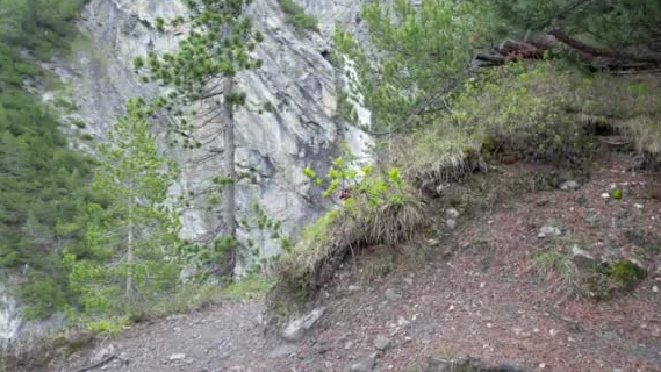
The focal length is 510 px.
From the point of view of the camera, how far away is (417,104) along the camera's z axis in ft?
25.6

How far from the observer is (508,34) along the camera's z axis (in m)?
4.54

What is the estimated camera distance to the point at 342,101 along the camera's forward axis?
1072cm

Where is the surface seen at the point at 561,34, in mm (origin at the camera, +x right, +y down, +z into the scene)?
(2157, -1415, 4720)

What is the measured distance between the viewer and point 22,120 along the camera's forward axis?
98.0ft

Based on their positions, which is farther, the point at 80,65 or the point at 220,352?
the point at 80,65

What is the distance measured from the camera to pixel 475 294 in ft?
13.7

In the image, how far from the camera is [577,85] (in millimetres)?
5832

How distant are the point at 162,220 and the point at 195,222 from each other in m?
16.5

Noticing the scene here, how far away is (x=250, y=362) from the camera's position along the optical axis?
4729 millimetres

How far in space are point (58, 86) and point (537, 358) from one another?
38.5 metres

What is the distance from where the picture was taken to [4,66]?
110ft

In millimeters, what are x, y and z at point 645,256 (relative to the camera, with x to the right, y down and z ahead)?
(2521, 562, 4056)

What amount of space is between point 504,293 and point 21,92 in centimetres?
3684

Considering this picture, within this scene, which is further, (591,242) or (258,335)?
(258,335)

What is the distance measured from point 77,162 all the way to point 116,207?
17.4 m

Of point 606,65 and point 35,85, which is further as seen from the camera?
point 35,85

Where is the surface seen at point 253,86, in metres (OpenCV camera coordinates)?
(-4.77, -6.19, 31.60)

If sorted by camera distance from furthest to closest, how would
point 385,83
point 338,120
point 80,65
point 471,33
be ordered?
point 80,65, point 338,120, point 385,83, point 471,33

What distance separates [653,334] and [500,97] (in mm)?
3183

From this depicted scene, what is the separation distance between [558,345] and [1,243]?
27.8 m

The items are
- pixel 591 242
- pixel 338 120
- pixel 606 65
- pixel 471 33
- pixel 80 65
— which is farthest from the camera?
pixel 80 65

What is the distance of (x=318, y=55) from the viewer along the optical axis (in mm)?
33120
